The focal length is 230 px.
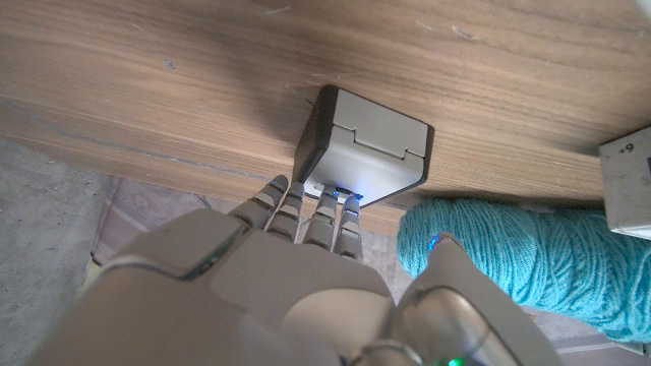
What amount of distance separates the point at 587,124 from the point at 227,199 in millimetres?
619

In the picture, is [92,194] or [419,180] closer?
[419,180]

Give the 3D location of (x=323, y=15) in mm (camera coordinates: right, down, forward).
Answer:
(-3, -77, 108)

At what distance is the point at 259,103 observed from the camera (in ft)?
0.59

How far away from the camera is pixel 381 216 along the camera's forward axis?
0.44 meters

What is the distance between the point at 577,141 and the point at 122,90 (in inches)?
14.16

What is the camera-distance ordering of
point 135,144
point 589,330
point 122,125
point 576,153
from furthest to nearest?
point 589,330 → point 135,144 → point 122,125 → point 576,153

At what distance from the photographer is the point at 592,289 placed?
8.11 inches

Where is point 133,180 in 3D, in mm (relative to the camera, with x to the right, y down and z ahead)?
(-505, -25, 583)

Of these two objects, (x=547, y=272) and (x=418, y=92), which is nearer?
(x=418, y=92)

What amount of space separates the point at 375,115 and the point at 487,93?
6.4 cm

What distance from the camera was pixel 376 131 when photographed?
13.9 centimetres

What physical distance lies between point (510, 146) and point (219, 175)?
1.308 ft

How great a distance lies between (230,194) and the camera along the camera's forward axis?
0.52 meters

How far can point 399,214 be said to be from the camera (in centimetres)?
40.4

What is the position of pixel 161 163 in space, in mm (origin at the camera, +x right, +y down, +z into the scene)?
(-293, -45, 393)

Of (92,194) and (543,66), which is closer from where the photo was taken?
(543,66)

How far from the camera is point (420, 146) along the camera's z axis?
0.15m

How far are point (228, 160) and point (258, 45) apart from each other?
0.21 m

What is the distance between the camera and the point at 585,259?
0.21 metres

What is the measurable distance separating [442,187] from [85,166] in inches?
30.20

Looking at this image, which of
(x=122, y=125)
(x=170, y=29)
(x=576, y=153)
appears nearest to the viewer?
(x=170, y=29)

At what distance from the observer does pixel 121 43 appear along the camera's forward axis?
0.15m
